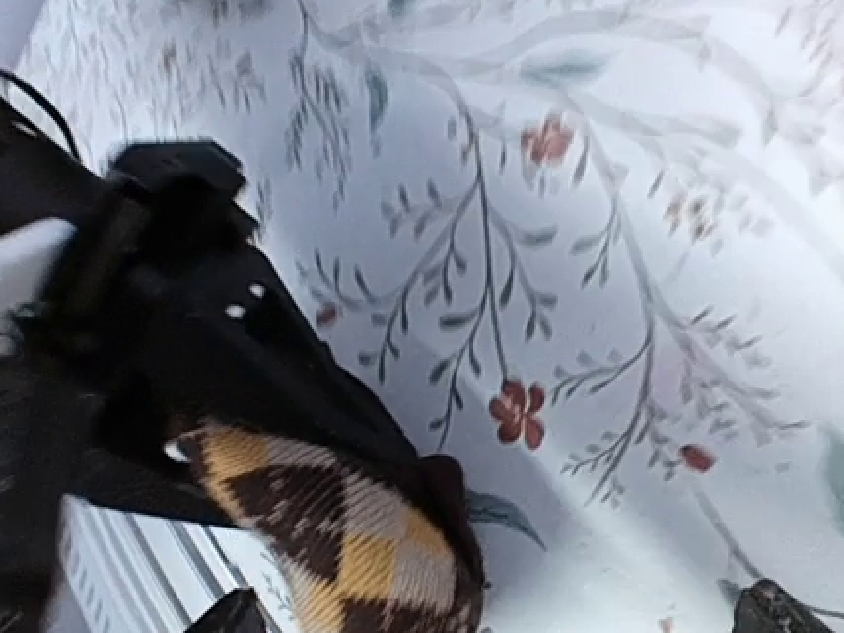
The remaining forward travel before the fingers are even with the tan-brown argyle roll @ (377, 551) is 0.035 metres.
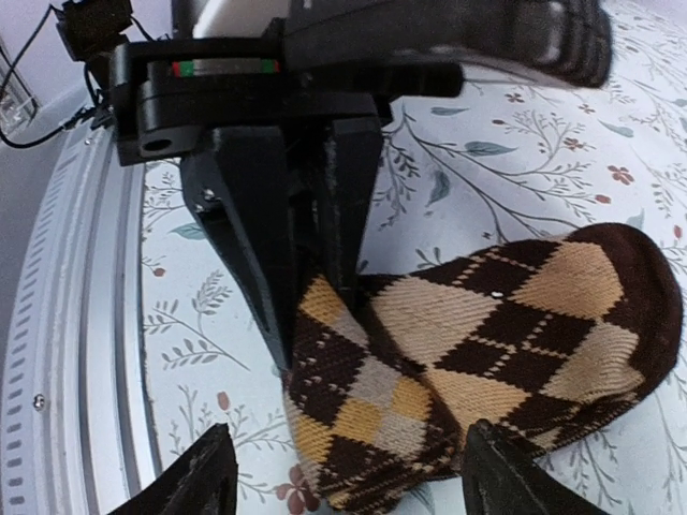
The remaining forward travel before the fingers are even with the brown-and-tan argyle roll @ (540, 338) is 0.029 metres.
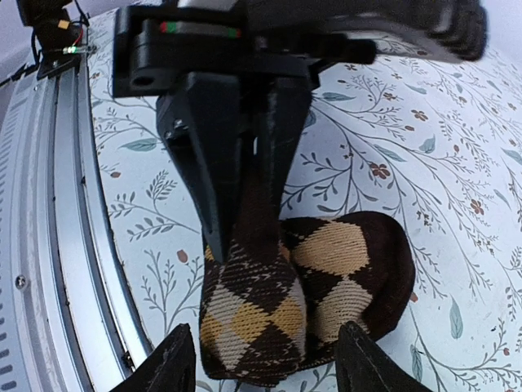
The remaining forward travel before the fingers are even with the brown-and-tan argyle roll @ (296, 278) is 0.021 metres.
